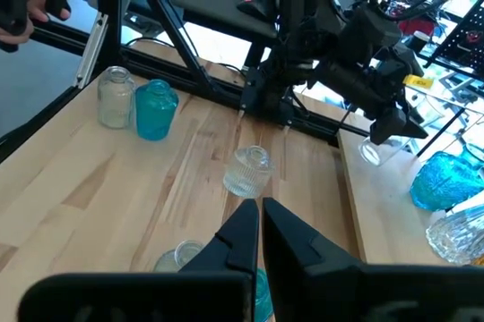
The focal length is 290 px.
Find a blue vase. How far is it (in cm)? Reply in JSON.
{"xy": [447, 182], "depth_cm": 47.3}
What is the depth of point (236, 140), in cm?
58.2
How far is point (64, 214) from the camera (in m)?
0.371
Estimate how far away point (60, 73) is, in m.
0.591
